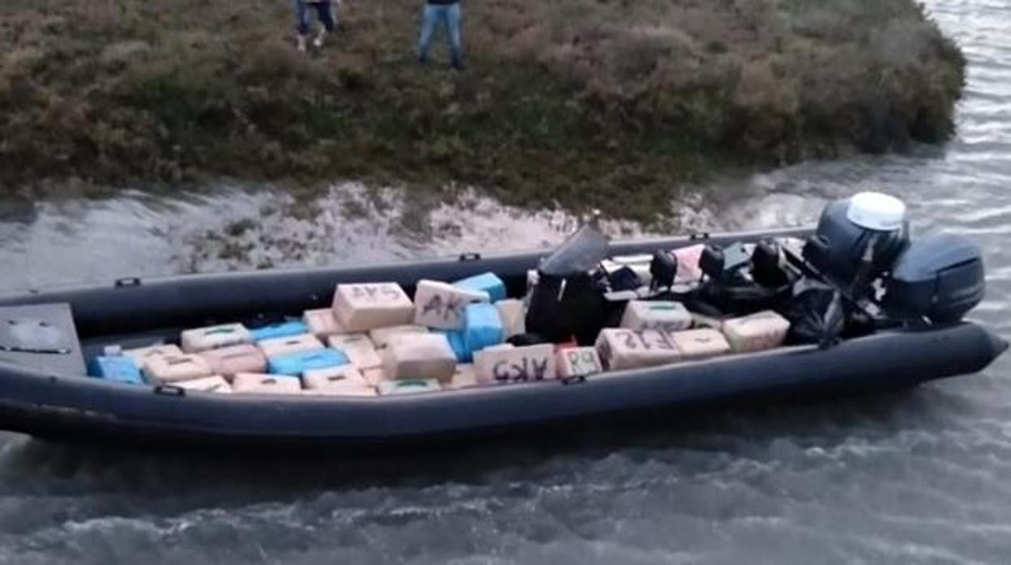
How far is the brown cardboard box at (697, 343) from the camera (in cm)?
916.4
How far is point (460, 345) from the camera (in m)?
9.086
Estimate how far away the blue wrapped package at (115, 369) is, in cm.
834.4
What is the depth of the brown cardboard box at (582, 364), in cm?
877.3
